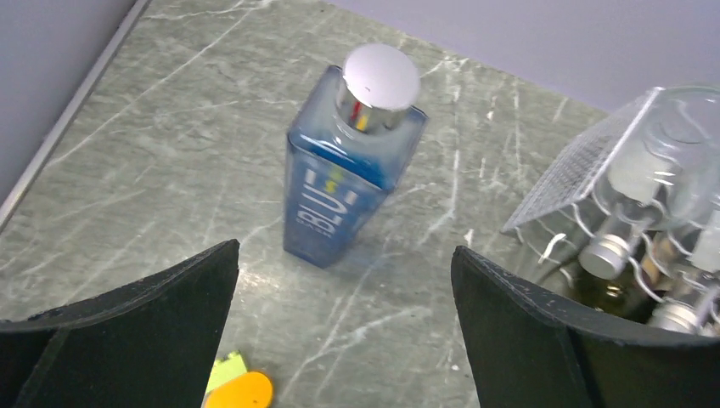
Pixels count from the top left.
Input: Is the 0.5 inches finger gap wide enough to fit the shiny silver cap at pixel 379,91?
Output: No.
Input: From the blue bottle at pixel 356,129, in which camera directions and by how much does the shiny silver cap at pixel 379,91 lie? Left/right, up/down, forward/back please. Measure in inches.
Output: Right 0.4 inches, up 0.5 inches, back 0.6 inches.
